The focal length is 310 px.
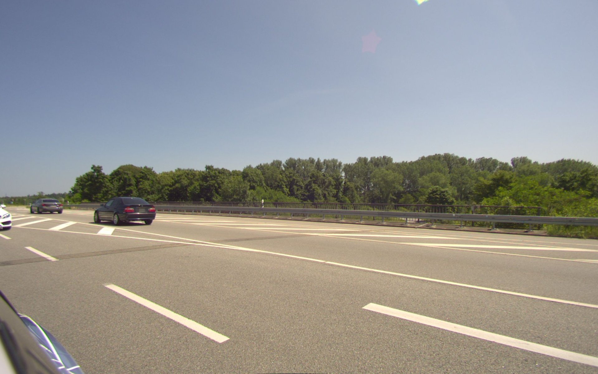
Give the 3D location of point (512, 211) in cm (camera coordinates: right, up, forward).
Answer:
(1019, -116, 1453)

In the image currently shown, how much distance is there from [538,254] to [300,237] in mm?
6890

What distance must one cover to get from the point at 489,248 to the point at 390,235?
4.02 meters

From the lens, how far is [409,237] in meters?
11.2

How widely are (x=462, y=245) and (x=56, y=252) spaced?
11280 mm

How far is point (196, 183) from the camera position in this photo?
254 ft

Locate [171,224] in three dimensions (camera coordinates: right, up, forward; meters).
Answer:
(-6.85, -2.10, 17.32)

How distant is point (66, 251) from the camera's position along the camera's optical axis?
8267mm

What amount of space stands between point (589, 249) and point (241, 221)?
1694 cm

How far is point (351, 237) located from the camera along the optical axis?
433 inches

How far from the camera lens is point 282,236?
11.5 meters

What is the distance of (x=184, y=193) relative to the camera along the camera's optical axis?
7639 cm

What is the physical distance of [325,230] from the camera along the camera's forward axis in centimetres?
1433

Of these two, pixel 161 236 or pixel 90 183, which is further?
pixel 90 183

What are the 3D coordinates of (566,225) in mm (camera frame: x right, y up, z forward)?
(11031, -1558, 12582)

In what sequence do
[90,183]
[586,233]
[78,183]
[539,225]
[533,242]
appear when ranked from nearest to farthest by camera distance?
[533,242] → [586,233] → [539,225] → [90,183] → [78,183]

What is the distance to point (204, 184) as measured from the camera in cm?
6342

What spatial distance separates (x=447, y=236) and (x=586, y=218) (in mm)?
5495

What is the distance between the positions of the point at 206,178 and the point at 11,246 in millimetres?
56201

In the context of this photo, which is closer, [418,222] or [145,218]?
[145,218]

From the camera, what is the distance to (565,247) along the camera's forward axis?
9078 millimetres

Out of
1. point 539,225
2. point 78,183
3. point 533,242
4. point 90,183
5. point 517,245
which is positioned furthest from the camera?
point 78,183

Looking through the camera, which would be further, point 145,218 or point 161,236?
point 145,218
